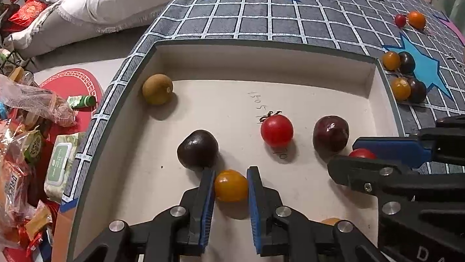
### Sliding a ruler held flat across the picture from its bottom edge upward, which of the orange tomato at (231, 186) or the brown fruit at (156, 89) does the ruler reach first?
The orange tomato.

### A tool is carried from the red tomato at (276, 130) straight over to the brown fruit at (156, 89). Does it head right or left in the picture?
Left.

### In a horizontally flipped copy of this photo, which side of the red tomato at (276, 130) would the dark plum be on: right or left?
Right.

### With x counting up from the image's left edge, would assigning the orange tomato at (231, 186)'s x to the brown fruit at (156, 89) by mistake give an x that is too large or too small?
Too large.

